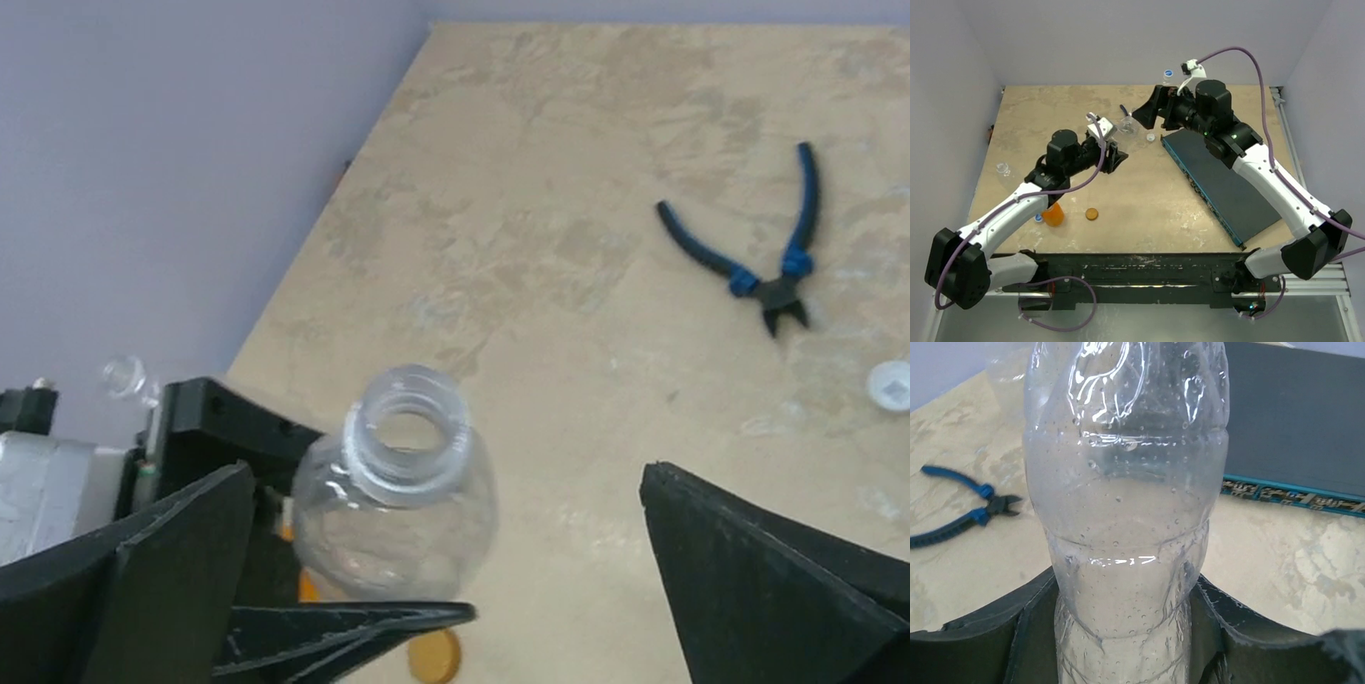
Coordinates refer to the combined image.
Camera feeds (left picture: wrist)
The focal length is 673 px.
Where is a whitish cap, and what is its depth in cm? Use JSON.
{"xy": [898, 386], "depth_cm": 40.5}
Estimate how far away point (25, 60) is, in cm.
57.0
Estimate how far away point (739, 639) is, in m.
0.099
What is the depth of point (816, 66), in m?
0.525
